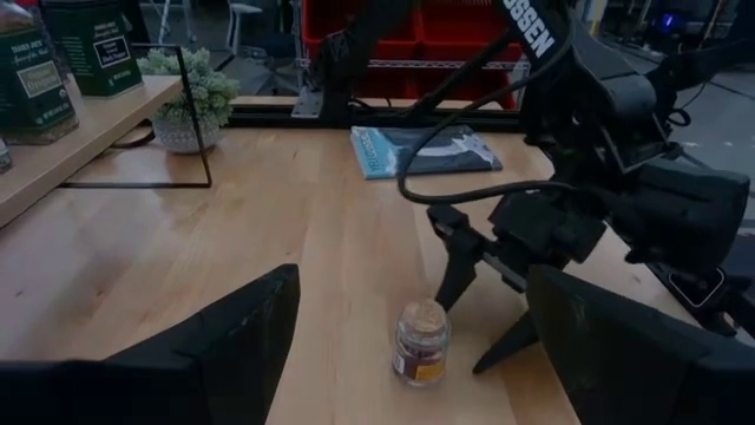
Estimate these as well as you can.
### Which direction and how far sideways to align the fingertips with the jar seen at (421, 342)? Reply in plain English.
About 0.018 m to the right, I think.

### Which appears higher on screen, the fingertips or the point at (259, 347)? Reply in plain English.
In the photo, the fingertips appear higher than the point at (259, 347).

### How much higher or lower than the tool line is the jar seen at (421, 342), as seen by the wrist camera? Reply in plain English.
0.113 m down.

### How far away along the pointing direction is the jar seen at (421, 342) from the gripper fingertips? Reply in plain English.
Around 0.118 m forward.

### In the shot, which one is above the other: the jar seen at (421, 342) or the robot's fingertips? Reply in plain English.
The robot's fingertips appear above the jar seen at (421, 342) in the shot.

